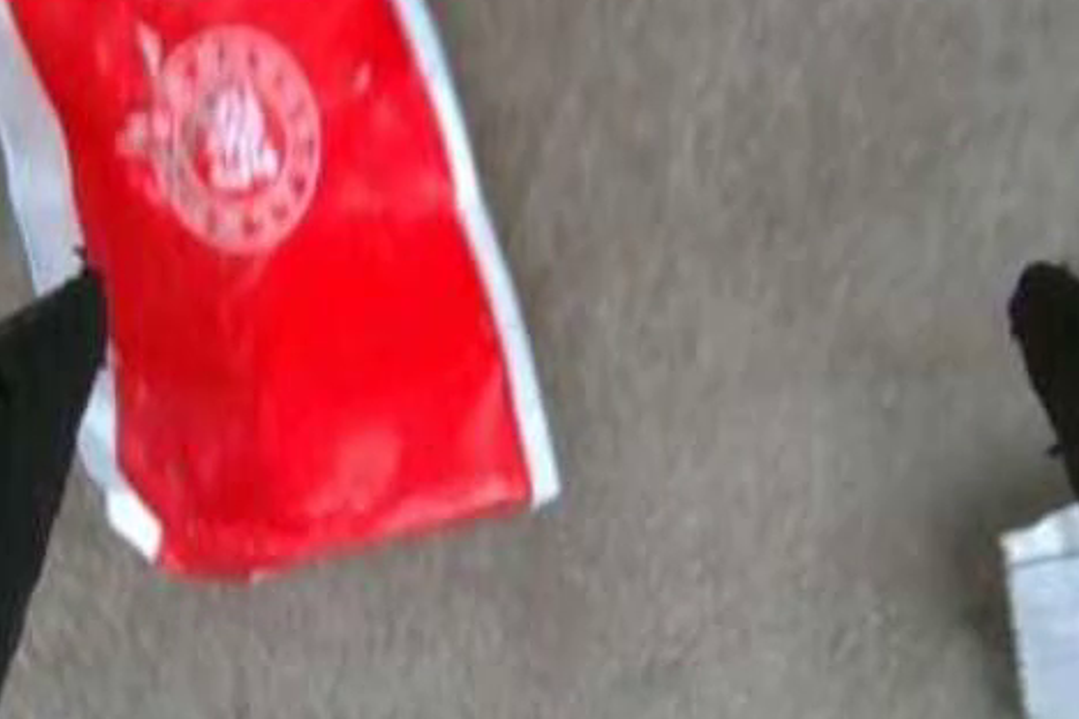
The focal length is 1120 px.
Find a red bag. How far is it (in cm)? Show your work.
Pixel: (201, 58)
Edge pixels: (26, 243), (455, 100)
Span in pixels = √((455 - 26)² + (243 - 100)²) = 452 px
Physical span ≈ 9.6 cm
Distance from the camera = focal length · physical span / span in pixels = 1120 · 9.6 / 452 = 23.8 cm
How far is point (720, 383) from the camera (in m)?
0.27
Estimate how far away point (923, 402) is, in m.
0.26
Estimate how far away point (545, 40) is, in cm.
28.3
